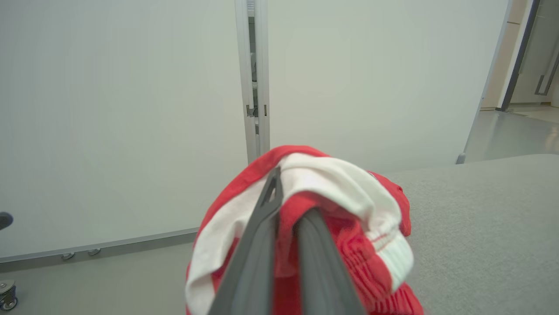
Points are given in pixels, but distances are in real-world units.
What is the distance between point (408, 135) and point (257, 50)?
64.3 cm

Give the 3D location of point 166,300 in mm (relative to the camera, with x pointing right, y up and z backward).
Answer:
(-305, -385, -561)

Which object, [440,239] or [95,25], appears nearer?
[440,239]

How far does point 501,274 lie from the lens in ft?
0.765

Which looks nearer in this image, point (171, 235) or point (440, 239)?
point (440, 239)

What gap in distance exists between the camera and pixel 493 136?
6.206ft

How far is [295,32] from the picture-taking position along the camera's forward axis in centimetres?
59.2

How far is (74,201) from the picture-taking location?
61.6 cm

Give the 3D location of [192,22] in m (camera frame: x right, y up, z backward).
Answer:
(-0.220, 0.339, -0.530)

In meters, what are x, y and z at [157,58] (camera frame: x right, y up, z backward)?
(-0.314, 0.254, -0.541)

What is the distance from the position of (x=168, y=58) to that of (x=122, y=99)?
164 millimetres

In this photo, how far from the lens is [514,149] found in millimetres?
1663

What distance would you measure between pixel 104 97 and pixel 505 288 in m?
0.830

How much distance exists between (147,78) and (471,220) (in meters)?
0.748

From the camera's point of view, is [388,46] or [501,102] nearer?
[388,46]

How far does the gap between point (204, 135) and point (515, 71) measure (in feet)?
12.392

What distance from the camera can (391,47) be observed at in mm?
667

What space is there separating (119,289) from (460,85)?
4.341 feet

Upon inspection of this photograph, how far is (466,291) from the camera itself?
22.0 cm

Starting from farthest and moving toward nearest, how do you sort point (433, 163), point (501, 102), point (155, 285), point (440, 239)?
point (501, 102), point (433, 163), point (155, 285), point (440, 239)

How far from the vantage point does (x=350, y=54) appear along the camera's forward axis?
2.128ft

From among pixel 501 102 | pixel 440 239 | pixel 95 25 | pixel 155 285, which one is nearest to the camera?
pixel 440 239

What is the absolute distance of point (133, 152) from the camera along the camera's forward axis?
61.1cm
